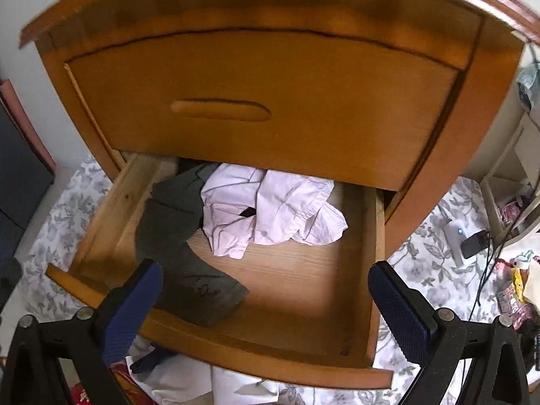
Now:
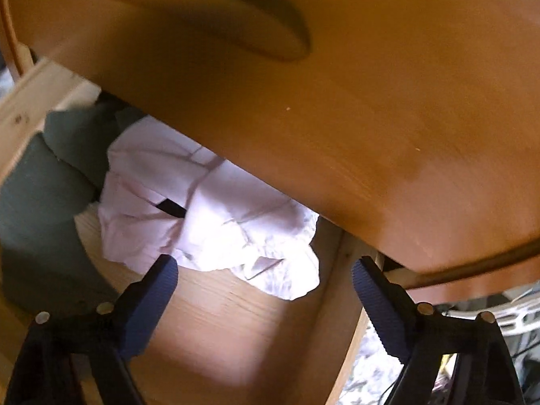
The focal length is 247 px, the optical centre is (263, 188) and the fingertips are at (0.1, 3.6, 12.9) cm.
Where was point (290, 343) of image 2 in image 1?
[347, 276]
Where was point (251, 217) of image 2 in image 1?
[288, 196]
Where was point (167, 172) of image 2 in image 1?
[238, 192]
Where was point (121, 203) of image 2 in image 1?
[218, 219]
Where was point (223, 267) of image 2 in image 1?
[288, 238]
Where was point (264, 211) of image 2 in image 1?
[294, 189]
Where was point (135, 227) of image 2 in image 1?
[229, 230]
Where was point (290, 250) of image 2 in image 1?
[317, 206]
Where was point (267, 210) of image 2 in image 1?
[295, 188]
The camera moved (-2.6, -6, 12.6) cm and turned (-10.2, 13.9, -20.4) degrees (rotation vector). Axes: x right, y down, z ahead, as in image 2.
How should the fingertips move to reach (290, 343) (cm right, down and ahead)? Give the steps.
Same point in image 1: (347, 276)
Lens distortion: too large to triangulate
Estimated depth ≈ 18.8 cm
Right of the camera ≈ 2.4 cm
Down from the camera ≈ 13.8 cm
From the fingertips = (right, down, depth) - fingertips = (2.4, 13.8, 18.8) - (0.1, 3.6, 12.9) = (2.3, 10.2, 5.9) cm
Between the fingers? no
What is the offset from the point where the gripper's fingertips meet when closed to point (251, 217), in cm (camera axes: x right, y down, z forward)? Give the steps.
Same point in image 1: (288, 196)
Lens distortion: small
With the camera's turn undone = (288, 196) rotated by (10.2, -13.9, 20.4) degrees = (232, 150)
Disparity in y = 150 - 217 = -67 px
Pixels from centre = 150 - 188 = -38 px
Depth = (focal length * move down - pixels from centre * move ahead) / disparity = (247 * (-6) - (-38) * 12.6) / (-67) = (-1482 - (-478.8)) / (-67) = -1003.2 / (-67) = 15.0 cm
Right of the camera = (x - centre x) * depth / focal length = (251 - 263) * 15.0 / 247 = -0.7 cm
Down from the camera = (y - centre y) * depth / focal length = (217 - 188) * 15.0 / 247 = 1.8 cm
From the fingertips = (right, down, depth) - fingertips = (-0.7, 1.8, 15.0) - (0.1, 3.6, 12.9) = (-0.8, -1.8, 2.1) cm
Between the fingers? no
